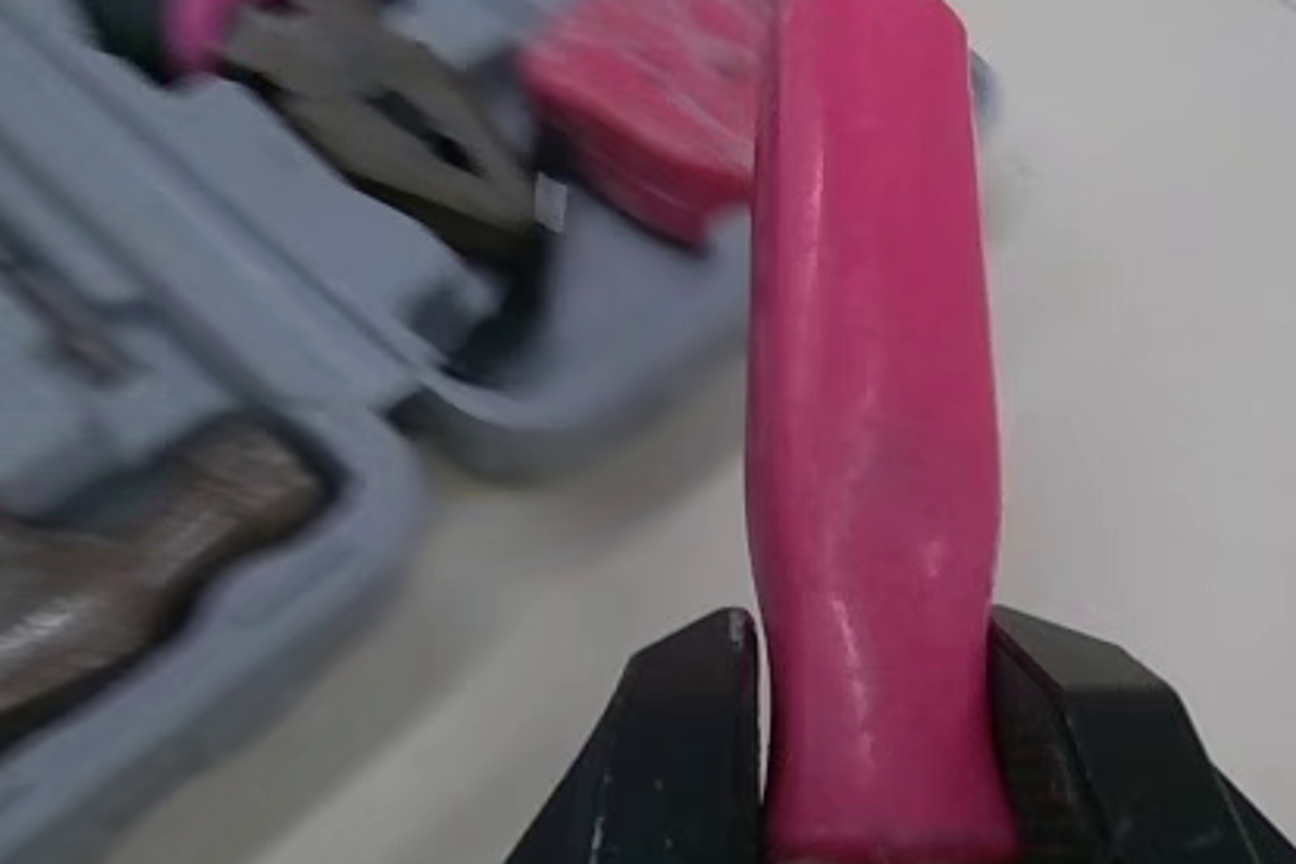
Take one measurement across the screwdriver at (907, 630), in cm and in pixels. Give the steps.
Physical size ≈ 1.6 cm
Edges: (769, 637), (988, 627)
Size in the image = √((988 - 769)² + (637 - 627)²) = 219 px
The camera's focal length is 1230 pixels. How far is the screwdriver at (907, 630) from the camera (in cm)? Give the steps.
Depth = focal length · physical size / size in the image = 1230 · 1.6 / 219 = 9.0 cm
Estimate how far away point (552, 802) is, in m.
0.073
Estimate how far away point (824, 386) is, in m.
0.096
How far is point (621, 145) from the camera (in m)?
0.189
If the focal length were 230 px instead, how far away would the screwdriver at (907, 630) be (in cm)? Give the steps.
Depth = focal length · physical size / size in the image = 230 · 1.6 / 219 = 1.7 cm
